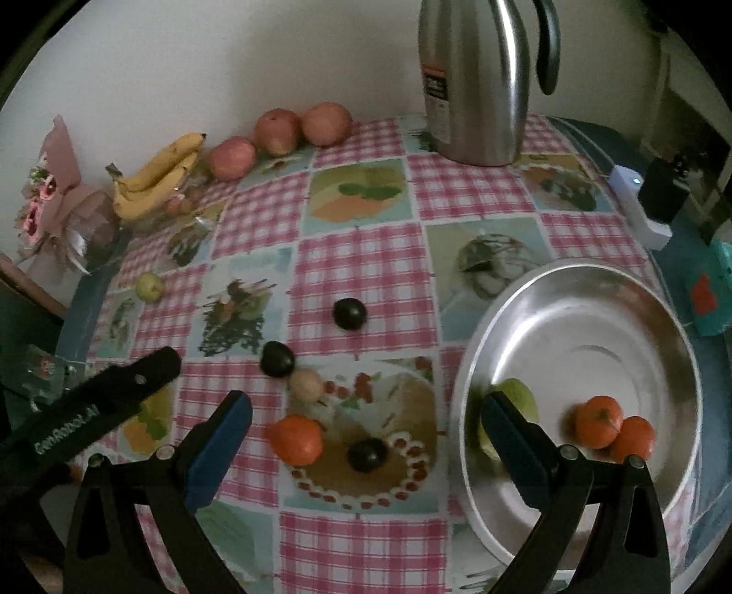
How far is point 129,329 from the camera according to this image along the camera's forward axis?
11.40 inches

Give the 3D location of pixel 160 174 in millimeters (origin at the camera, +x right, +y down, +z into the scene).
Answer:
(-344, -235, 335)

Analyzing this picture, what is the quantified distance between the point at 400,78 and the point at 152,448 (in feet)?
1.888

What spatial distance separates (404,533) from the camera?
0.478 ft

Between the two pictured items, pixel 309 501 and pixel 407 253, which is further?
pixel 407 253

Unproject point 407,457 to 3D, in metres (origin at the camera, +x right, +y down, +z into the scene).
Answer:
(0.029, 0.097, 0.170)

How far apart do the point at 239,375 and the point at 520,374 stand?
0.740ft

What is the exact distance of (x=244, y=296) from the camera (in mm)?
261

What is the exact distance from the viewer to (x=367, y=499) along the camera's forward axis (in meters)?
0.162

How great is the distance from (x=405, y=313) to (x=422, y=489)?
0.432 feet

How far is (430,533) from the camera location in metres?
0.142

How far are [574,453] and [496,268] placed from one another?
0.180 metres

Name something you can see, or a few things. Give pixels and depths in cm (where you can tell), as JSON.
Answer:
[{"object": "green fruit", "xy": [517, 402]}, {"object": "steel thermos jug", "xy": [476, 82]}, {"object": "tan fruit", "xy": [305, 385], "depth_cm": 18.8}, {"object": "tangerine", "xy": [295, 439], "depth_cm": 16.2}, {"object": "metal plate", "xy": [595, 320], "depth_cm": 17.3}, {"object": "dark plum", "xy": [367, 453], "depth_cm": 15.8}]

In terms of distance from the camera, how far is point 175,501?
4.7 cm

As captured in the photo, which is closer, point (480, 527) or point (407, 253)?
point (480, 527)

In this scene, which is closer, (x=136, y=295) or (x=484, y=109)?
(x=484, y=109)

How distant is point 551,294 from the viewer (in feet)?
0.586

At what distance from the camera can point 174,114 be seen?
1.008 feet
